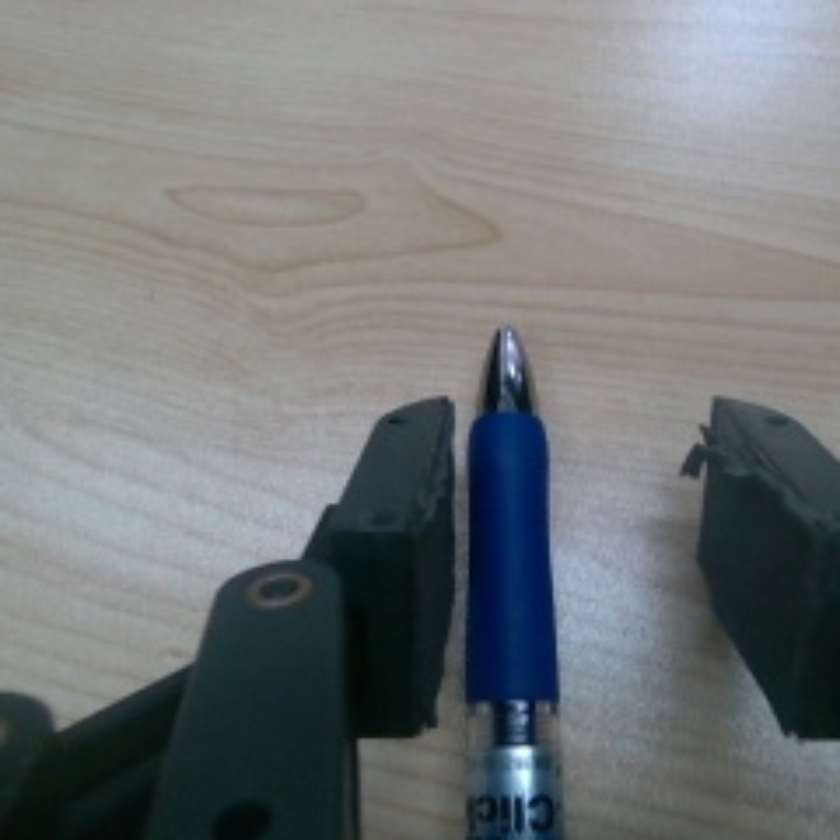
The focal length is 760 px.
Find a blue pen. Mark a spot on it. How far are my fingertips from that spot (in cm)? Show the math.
Where the fingertips would meet: pixel (576, 463), depth ≈ 11.2 cm
Blue pen: pixel (516, 764), depth ≈ 9.0 cm
Forward = object depth - fingertip depth = 9.0 - 11.2 = -2.2 cm
Right of the fingertips ≈ -0.9 cm
Down from the fingertips ≈ 3.5 cm
Total distance = √(forward² + right² + down²) = √((-2.2)² + (-0.9)² + 3.5²) = 4.2 cm
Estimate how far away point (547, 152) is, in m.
0.143
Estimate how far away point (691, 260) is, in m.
0.132
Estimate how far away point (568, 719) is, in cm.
10.1
